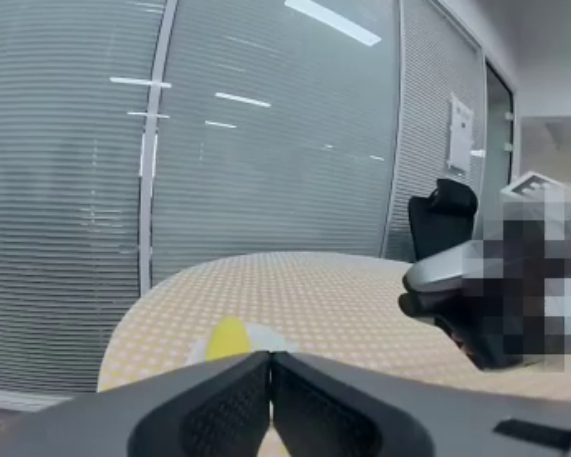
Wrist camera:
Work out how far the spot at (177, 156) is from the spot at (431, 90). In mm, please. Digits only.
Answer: 1388
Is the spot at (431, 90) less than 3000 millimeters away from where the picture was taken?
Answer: yep
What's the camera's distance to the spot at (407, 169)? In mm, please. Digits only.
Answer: 1217
